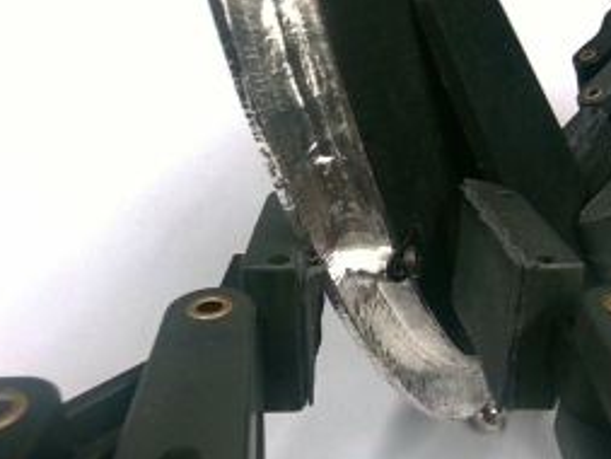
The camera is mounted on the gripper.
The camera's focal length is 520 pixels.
Camera distance of the spot at pixel column 520, row 363, in centimetres?
Answer: 8.2 centimetres
How big is the depth gap between the spot at pixel column 182, row 291 and the spot at pixel column 503, row 155, in centimetres?
Answer: 7.5 centimetres
Which of the spot at pixel column 97, row 254 and the spot at pixel column 228, row 329 is the camera farther from?
Answer: The spot at pixel column 97, row 254
